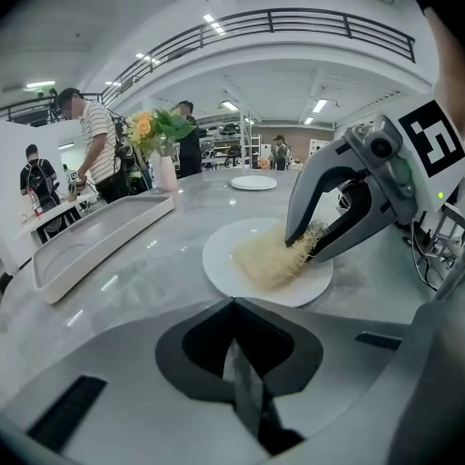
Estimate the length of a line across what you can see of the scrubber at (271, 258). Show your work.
Real size: about 8.4 cm
Opposite edges: (244, 273), (320, 232)
Size in the image = sqrt((320 - 244)^2 + (273 - 232)^2) = 86 px
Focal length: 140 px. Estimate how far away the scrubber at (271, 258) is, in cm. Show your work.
Depth = focal length * real size / size in the image = 140 * 8.4 / 86 = 13.7 cm
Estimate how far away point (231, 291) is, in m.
0.122
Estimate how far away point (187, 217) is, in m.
0.273
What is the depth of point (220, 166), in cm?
261.4
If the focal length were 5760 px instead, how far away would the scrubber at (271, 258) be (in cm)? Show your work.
Depth = focal length * real size / size in the image = 5760 * 8.4 / 86 = 562.6 cm
